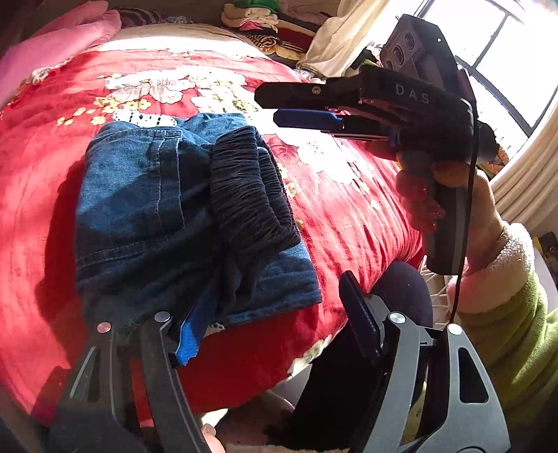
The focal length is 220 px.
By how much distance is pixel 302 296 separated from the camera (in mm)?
155

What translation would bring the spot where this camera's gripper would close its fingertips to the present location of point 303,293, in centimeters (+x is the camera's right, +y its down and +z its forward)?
(1.9, 1.9, 2.6)

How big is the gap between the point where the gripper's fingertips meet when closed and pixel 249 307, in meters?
0.030

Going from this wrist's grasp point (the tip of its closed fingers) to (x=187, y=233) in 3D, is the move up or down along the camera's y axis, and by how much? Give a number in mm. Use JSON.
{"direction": "up", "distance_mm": 28}

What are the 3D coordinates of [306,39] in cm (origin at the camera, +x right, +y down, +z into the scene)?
(23.4, -152.9, 129.2)

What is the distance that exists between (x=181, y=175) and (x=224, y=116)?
123mm

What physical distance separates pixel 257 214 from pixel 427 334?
0.105m

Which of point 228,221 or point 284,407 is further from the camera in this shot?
point 284,407

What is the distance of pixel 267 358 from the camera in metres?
0.152

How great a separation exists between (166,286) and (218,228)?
0.148 ft

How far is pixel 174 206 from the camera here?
0.115m

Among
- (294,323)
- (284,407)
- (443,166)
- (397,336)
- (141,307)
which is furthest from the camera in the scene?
(284,407)

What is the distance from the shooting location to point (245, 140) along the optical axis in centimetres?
13.8

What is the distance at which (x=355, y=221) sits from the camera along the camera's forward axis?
0.831 ft

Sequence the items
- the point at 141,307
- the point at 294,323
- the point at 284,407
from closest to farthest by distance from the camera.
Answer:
the point at 141,307
the point at 294,323
the point at 284,407

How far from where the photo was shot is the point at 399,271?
10.48 inches

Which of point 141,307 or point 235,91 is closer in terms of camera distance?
point 141,307

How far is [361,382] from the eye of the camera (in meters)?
0.173

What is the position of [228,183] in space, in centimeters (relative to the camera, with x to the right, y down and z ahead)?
(-2.9, -2.3, 12.4)

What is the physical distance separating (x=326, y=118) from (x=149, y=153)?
0.466 ft

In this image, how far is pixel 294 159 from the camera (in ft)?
0.879

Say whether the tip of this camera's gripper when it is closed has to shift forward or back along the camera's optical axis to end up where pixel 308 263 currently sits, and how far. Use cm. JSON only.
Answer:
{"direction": "forward", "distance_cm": 4.4}

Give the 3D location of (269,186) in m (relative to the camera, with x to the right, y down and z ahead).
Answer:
(-0.006, -0.022, 0.132)

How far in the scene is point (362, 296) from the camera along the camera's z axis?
88 millimetres

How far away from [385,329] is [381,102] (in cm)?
10.0

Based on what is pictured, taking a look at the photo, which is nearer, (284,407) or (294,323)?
(294,323)

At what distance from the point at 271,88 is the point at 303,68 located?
5.629 feet
